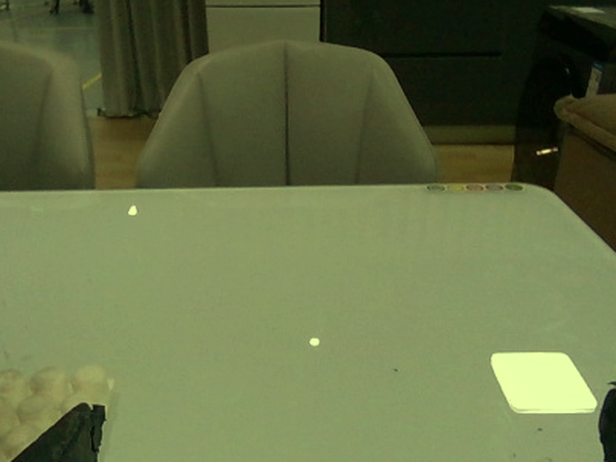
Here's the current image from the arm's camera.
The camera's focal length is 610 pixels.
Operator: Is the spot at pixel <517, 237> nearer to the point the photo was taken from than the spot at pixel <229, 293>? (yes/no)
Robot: no
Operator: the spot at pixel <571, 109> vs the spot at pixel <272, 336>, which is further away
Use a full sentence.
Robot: Between the spot at pixel <272, 336> and the spot at pixel <571, 109>, the one that lies farther from the camera is the spot at pixel <571, 109>.
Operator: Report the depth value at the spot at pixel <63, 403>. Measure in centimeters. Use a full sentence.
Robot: The distance from the camera to the spot at pixel <63, 403> is 42.7 centimeters.
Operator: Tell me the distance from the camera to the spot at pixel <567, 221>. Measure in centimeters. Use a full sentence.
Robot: The spot at pixel <567, 221> has a depth from the camera of 80.4 centimeters.
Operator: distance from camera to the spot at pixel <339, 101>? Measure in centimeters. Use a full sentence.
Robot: In this image, the depth of the spot at pixel <339, 101> is roughly 100.1 centimeters.
